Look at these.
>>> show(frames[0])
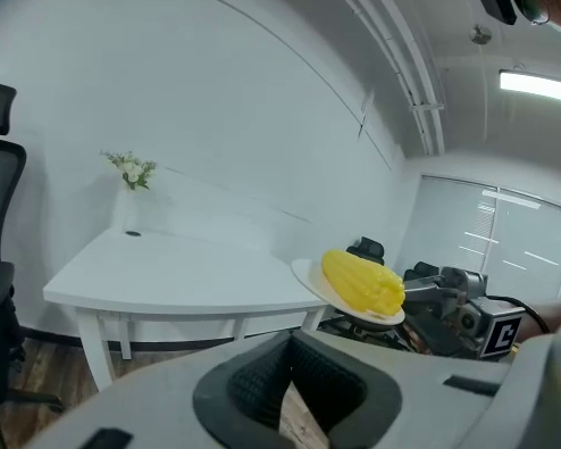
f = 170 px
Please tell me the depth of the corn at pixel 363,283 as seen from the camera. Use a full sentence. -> From the look of it, the corn at pixel 363,283 is 141 millimeters from the camera.
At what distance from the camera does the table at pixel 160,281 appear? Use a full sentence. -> The distance from the camera to the table at pixel 160,281 is 369 millimeters.
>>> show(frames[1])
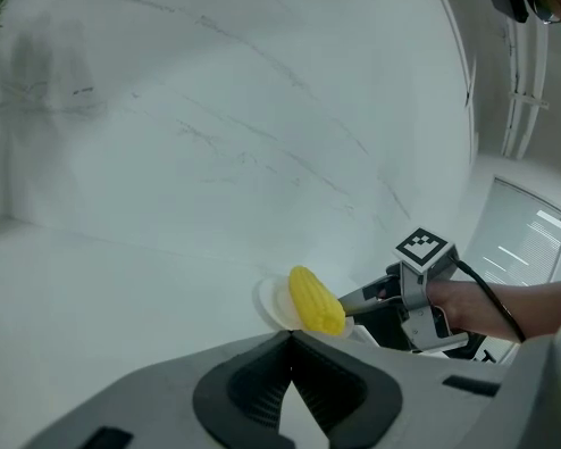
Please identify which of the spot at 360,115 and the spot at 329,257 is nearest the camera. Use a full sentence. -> Of the spot at 360,115 and the spot at 329,257, the one in front from the camera's view is the spot at 360,115.
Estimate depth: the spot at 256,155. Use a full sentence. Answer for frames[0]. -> The spot at 256,155 appears at a camera distance of 1021 millimeters.
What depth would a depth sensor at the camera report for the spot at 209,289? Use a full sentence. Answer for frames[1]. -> The spot at 209,289 is at a depth of 204 millimeters.
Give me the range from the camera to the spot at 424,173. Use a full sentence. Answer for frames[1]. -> Looking through the camera, the spot at 424,173 is about 590 millimeters away.
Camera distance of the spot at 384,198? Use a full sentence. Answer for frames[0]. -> The z-distance from the camera to the spot at 384,198 is 2155 millimeters.
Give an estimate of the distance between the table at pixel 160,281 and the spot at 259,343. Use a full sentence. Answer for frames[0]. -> The table at pixel 160,281 and the spot at 259,343 are 416 millimeters apart.
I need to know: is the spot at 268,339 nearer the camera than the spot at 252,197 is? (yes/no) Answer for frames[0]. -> Yes
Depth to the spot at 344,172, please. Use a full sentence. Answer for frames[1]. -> The distance from the camera to the spot at 344,172 is 356 millimeters.
